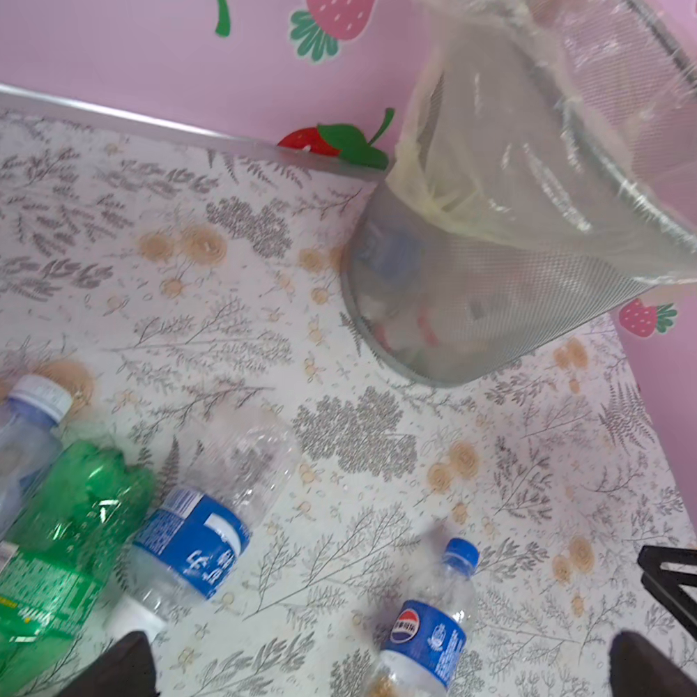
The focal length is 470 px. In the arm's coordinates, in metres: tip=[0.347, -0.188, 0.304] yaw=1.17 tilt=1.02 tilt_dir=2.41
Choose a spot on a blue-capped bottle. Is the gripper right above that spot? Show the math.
Blue-capped bottle: pixel (408, 684)
Where the gripper would land: (185, 652)
Error right in the image ≈ 0.160 m
Error up in the image ≈ -0.022 m
Image right, in the arm's axes = (cos(yaw), sin(yaw)) = (cos(1.17), sin(1.17)) = (0.390, 0.921)
Image up, in the arm's axes = (-sin(yaw), cos(yaw)) = (-0.921, 0.390)
Move = error right · image right + error up · image up = 0.160 · (0.390, 0.921) + (-0.022) · (-0.921, 0.390) = (0.083, 0.139) m
Goal = tip + move = (0.347, -0.188) + (0.083, 0.139) = (0.430, -0.049) m
Distance to move = √(0.083² + 0.139²) = 0.162 m
Lined up (within 0.02 m)? 0.162 ≥ 0.02, so no
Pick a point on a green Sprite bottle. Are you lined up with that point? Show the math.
Green Sprite bottle: pixel (26, 602)
Where the gripper would land: (185, 652)
Error right in the image ≈ -0.090 m
Error up in the image ≈ 0.024 m
Image right, in the arm's axes = (cos(yaw), sin(yaw)) = (cos(1.17), sin(1.17)) = (0.390, 0.921)
Image up, in the arm's axes = (-sin(yaw), cos(yaw)) = (-0.921, 0.390)
Move = error right · image right + error up · image up = -0.090 · (0.390, 0.921) + 0.024 · (-0.921, 0.390) = (-0.057, -0.074) m
Goal = tip + move = (0.347, -0.188) + (-0.057, -0.074) = (0.290, -0.262) m
Distance to move = √((-0.057)² + (-0.074)²) = 0.093 m
Lined up (within 0.02 m)? 0.093 ≥ 0.02, so no
